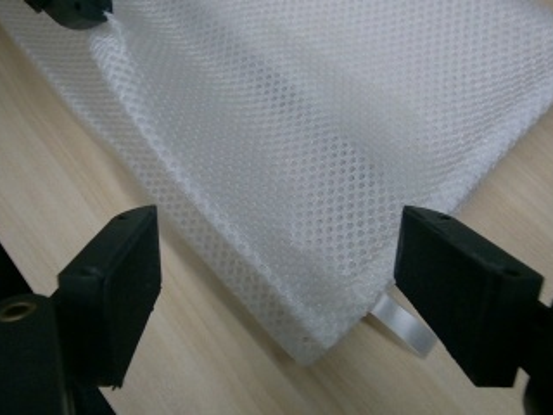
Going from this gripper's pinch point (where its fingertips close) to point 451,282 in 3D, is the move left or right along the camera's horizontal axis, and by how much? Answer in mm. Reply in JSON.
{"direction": "right", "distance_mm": 36}

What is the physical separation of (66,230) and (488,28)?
22.6 cm

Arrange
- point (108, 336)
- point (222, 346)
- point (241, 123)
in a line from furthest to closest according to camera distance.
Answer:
point (241, 123) → point (222, 346) → point (108, 336)

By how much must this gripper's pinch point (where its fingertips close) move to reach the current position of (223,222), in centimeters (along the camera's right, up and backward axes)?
(-2.3, 0.0, -5.0)

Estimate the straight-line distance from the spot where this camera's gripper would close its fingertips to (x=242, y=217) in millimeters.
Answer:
54

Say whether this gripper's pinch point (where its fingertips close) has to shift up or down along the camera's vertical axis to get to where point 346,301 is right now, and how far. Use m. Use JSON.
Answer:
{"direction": "down", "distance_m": 0.032}

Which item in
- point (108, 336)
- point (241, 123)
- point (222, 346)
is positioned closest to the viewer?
point (108, 336)

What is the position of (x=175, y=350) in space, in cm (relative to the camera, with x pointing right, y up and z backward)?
(-4.4, -6.2, -15.9)

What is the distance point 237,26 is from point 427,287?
0.163 meters

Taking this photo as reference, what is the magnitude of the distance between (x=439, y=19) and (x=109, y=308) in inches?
7.98

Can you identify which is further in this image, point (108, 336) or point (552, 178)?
point (552, 178)

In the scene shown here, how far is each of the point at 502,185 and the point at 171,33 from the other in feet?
0.580

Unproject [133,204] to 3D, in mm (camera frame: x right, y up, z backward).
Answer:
(-67, 1, -173)

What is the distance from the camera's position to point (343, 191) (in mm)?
171

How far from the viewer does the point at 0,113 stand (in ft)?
0.602

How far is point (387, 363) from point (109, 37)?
20.0 centimetres

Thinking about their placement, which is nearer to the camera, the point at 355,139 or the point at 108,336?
the point at 108,336

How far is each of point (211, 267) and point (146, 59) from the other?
10.9cm

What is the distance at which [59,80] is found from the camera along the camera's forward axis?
0.185 metres

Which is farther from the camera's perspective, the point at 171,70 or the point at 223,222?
the point at 171,70

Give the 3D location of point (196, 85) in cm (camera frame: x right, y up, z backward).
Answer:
(-4.0, 6.1, -18.4)

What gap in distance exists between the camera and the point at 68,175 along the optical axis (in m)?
0.176

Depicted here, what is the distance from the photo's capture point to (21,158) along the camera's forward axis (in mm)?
178

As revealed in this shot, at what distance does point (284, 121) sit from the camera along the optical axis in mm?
180

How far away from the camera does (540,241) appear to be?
172 mm

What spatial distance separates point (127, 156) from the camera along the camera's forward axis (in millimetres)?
176

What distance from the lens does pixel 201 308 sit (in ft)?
0.534
